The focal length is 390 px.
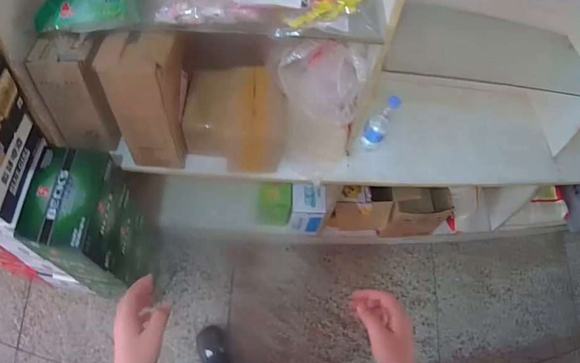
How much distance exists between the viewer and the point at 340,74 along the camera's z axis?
34.02 inches

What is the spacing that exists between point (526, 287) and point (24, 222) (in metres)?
1.92

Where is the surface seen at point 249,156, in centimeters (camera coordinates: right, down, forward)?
(-10.6, -6.4, 99.3)

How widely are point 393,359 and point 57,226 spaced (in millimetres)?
758

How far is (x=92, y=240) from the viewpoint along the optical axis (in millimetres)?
811

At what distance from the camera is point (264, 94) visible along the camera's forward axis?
93.0 cm

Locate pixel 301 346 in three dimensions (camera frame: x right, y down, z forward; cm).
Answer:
(5.5, 61.6, 134.6)

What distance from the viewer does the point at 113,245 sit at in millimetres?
944

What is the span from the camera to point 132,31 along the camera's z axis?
67.1 cm

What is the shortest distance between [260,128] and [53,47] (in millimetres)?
542

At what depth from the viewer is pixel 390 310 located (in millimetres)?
436

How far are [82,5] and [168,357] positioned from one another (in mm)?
1203

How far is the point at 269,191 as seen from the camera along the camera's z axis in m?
1.33

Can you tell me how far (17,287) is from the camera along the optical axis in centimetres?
125.3

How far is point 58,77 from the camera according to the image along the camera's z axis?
74.1cm

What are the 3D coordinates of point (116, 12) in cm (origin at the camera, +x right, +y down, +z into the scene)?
(-33.6, -32.4, 64.1)
